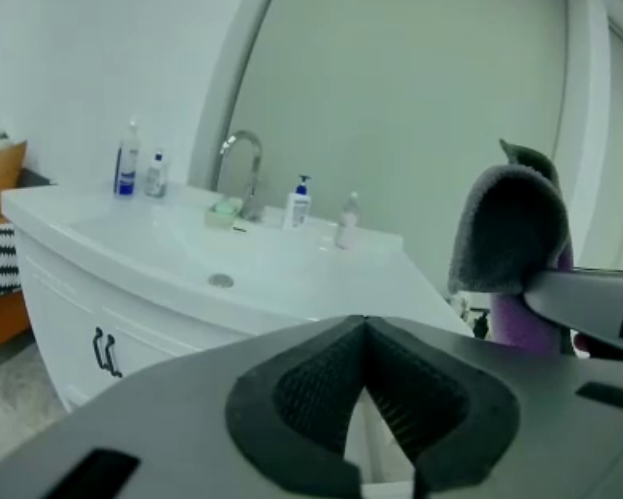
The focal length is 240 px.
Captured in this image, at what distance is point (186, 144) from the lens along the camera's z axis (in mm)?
743

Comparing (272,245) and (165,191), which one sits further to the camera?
(165,191)

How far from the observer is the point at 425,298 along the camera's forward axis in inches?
17.92

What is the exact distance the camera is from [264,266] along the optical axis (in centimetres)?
69.1

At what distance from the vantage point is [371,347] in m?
0.104

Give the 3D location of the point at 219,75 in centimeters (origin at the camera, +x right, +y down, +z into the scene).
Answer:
(-34.8, -57.9, 69.7)

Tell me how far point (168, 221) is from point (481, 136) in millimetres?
1226

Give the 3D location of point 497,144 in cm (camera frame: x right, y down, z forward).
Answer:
(82.1, -44.2, 79.5)

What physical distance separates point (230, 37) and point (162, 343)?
913 millimetres

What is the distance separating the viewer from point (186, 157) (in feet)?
2.487

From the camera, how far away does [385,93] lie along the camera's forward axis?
77.7 centimetres

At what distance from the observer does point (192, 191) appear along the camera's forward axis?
2.535 feet

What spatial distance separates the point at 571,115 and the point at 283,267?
1494 millimetres

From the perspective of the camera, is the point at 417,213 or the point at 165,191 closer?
the point at 165,191

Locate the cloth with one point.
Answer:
(510, 229)

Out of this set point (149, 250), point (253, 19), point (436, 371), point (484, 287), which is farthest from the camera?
point (253, 19)

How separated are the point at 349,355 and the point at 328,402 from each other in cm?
2.0

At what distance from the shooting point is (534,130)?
745 mm
